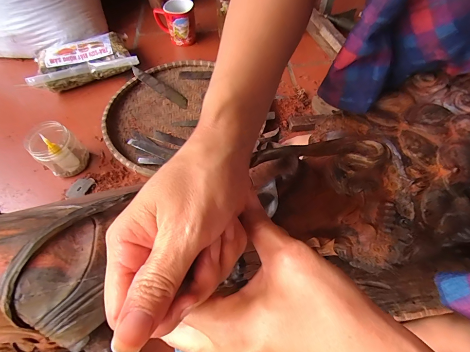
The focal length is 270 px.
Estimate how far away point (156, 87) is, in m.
0.626
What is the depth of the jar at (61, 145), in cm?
49.9
